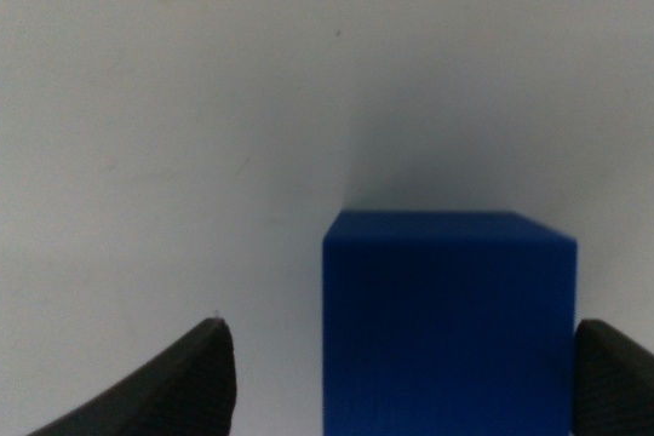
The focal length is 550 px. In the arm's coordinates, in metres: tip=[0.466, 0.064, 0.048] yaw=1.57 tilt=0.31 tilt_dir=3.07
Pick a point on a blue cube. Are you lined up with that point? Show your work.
Blue cube: pixel (449, 282)
Going straight down, the gripper lands at: (396, 368)
Gap right in the image: about 0.010 m
Gap up in the image: about 0.020 m
Image right, in the arm's axes = (cos(yaw), sin(yaw)) = (cos(1.57), sin(1.57)) = (0.001, 1.000)
Image up, in the arm's axes = (-sin(yaw), cos(yaw)) = (-1.000, 0.001)
Move = gap right * image right + gap up * image up = 0.010 * (0.001, 1.000) + 0.020 * (-1.000, 0.001) = (-0.020, 0.010) m
Goal = tip + move = (0.466, 0.064) + (-0.020, 0.010) = (0.446, 0.074) m
Distance to move = sqrt((-0.020)^2 + 0.010^2) = 0.022 m
Lined up (within 0.02 m)? 0.022 >= 0.02, so no
